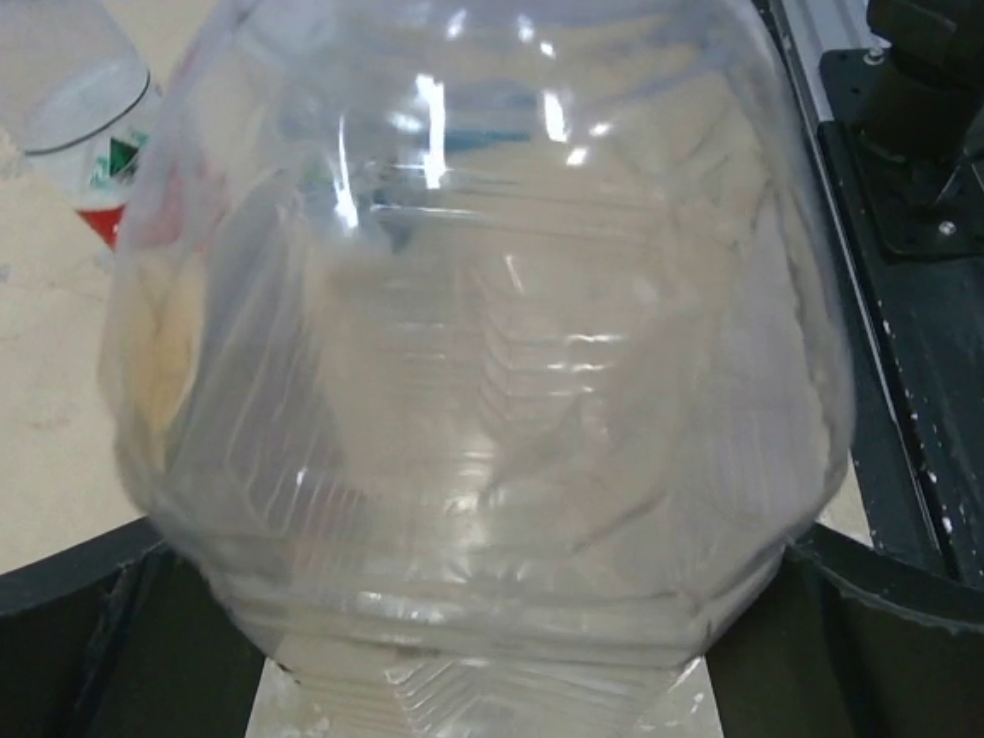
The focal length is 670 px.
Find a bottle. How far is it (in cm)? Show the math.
Location: (75, 96)
Edge pixels: (2, 123), (124, 34)
Size in pixels = √((124 − 2)² + (123 − 34)²) = 151 px
Physical size ≈ 7.2 cm
Depth = focal length × physical size / size in pixels = 670 × 7.2 / 151 = 31.9 cm
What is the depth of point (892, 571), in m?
0.08
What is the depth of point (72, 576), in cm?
7.6
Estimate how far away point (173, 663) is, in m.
0.09
